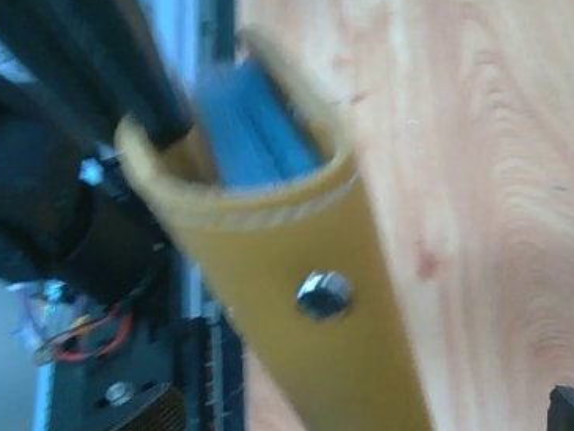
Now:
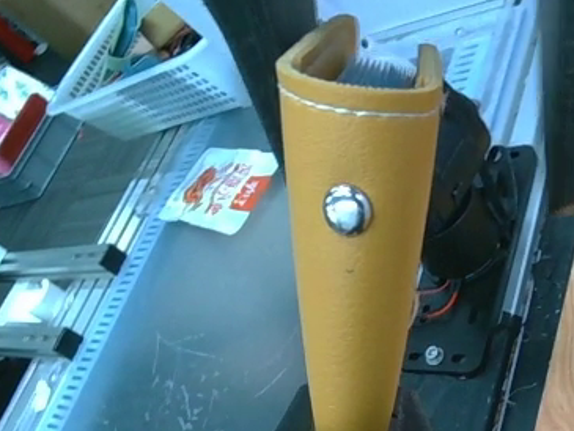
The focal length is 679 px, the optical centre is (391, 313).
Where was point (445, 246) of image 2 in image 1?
[93, 265]
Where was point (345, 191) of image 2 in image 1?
moved
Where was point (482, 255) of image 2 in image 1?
[141, 264]
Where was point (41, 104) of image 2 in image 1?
out of view
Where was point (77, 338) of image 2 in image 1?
out of view
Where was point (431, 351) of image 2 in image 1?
[116, 390]
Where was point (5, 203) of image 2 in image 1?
out of view
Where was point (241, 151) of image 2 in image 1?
out of view
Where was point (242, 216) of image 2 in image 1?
out of view
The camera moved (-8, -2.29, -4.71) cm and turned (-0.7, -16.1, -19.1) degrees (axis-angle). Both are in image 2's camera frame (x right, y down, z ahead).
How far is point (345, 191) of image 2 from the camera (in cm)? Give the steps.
In image 1: it moved, so can't triangulate
Depth: about 8.3 cm
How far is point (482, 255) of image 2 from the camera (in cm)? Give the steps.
In image 1: (141, 264)
Lens distortion: small
Without the rotation = (141, 264) rotated by (0.7, 16.1, 19.1) degrees = (368, 214)
Parallax in x = 368 - 482 = -114 px
Pixels from centre = 368 - 391 = -23 px
Depth = (focal length * move right - pixels from centre * move ahead) / parallax = (679 * (-8) - (-23) * (-4.71)) / (-114) = (-5432 - 108.33) / (-114) = -5540.33 / (-114) = 48.6 cm
